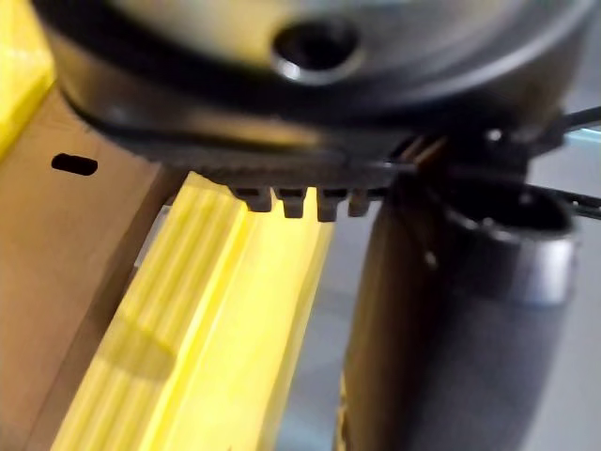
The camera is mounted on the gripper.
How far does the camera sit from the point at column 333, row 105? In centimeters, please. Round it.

5 centimeters

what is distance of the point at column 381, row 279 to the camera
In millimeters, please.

61 millimeters

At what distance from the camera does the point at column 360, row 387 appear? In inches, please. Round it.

3 inches

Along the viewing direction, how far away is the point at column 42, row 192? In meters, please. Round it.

0.41 meters

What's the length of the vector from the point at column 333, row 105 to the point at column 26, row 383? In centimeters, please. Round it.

51 centimeters

